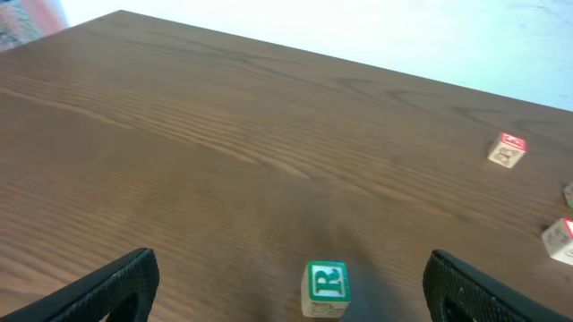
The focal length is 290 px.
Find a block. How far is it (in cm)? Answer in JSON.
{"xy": [508, 148], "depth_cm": 36.9}
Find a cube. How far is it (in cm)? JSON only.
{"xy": [558, 235], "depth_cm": 28.1}
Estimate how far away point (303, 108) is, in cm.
42.7
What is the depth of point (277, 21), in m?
0.605
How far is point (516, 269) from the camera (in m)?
0.268
